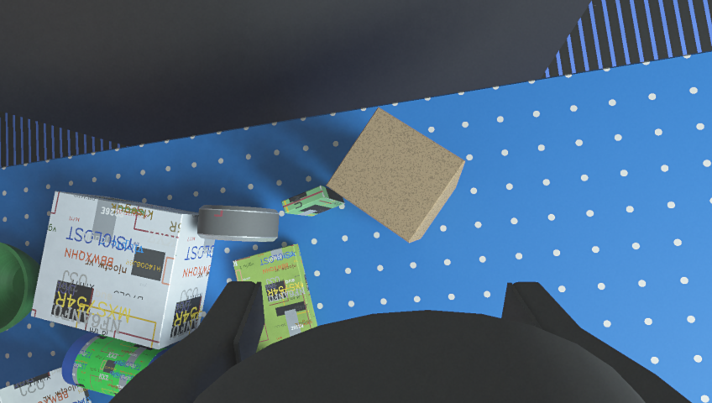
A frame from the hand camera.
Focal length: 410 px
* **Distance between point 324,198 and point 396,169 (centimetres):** 12
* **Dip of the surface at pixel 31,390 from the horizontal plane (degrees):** 90
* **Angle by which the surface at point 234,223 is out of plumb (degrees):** 68
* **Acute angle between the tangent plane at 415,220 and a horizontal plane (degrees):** 0
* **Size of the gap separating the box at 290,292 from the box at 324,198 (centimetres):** 4
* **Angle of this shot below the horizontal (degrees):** 78
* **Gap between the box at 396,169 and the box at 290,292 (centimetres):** 10
